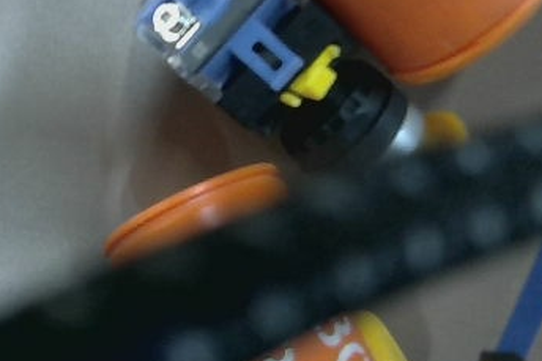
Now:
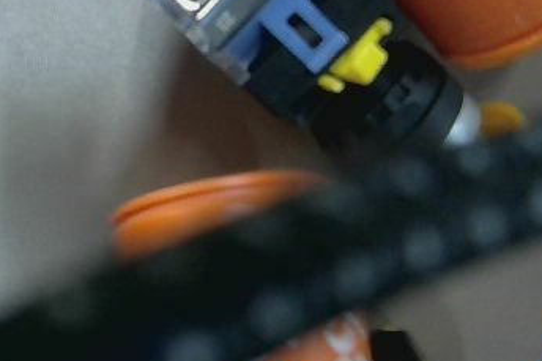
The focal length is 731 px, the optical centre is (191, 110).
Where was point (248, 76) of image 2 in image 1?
[221, 95]
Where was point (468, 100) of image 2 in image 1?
[412, 109]
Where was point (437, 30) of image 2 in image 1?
[379, 53]
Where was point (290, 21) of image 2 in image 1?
[255, 48]
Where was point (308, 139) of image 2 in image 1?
[280, 147]
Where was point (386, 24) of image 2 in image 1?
[336, 49]
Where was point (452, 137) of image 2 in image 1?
[399, 142]
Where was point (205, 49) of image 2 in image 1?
[184, 74]
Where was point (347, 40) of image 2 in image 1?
[303, 63]
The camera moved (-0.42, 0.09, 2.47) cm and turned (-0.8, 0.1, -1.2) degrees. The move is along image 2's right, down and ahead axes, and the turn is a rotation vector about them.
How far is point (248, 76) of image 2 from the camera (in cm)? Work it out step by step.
In image 1: (221, 95)
Lens distortion: small
With the camera's turn undone = (221, 95) rotated by (0.8, -0.1, 1.2) degrees = (220, 85)
Parallax in x = 220 − 248 = -28 px
Pixels from centre = 220 − 191 = 29 px
Depth = (focal length × move right − pixels from centre × move ahead) / parallax = (731 × (-0.42) − 29 × 2.47) / (-28) = (-307.02 − 71.63) / (-28) = -378.65 / (-28) = 13.5 cm
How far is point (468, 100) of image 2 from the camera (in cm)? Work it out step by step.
In image 1: (412, 109)
Lens distortion: small
With the camera's turn undone = (412, 109) rotated by (0.8, -0.1, 1.2) degrees = (411, 103)
Parallax in x = 411 − 468 = -57 px
Pixels from centre = 411 − 191 = 220 px
Depth = (focal length × move right − pixels from centre × move ahead) / parallax = (731 × (-0.42) − 220 × 2.47) / (-57) = (-307.02 − 543.4) / (-57) = -850.42 / (-57) = 14.9 cm
